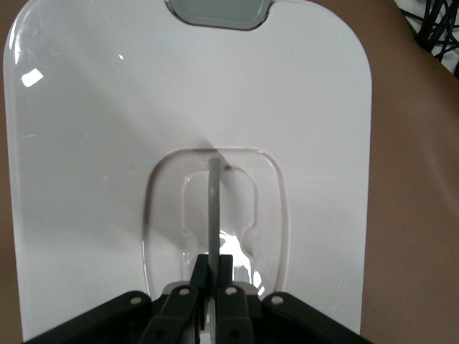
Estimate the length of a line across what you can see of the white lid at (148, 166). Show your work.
Physical size ≈ 26.0 cm
Edge pixels: (9, 170), (368, 162)
Size in pixels = √((368 − 9)² + (170 − 162)²) = 359 px
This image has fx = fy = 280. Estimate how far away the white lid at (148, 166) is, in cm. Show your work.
Distance = focal length × physical size / size in pixels = 280 × 26.0 / 359 = 20.3 cm
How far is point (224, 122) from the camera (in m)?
0.211
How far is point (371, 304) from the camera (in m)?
0.510
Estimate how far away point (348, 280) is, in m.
0.229
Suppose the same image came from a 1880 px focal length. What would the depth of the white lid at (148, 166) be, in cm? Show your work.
Distance = focal length × physical size / size in pixels = 1880 × 26.0 / 359 = 136.2 cm
